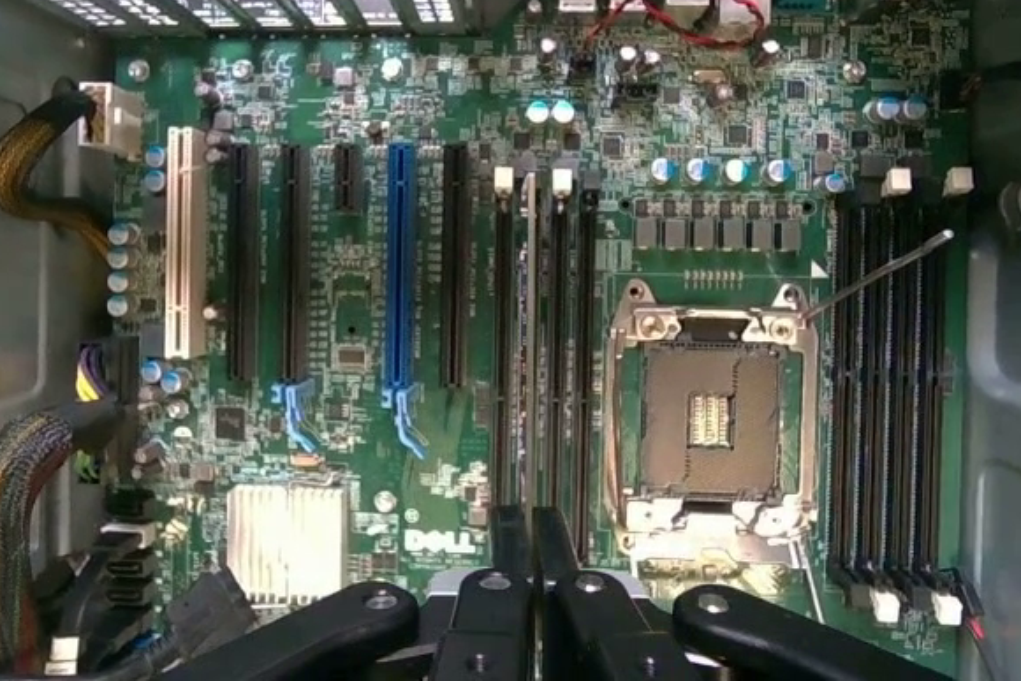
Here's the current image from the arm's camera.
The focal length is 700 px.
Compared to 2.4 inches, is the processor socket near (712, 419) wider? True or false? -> true
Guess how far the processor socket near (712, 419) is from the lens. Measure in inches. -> Approximately 10 inches.
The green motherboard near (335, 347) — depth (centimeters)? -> 27 centimeters or so.
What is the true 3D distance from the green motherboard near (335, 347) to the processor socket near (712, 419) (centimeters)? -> Estimated: 14 centimeters.
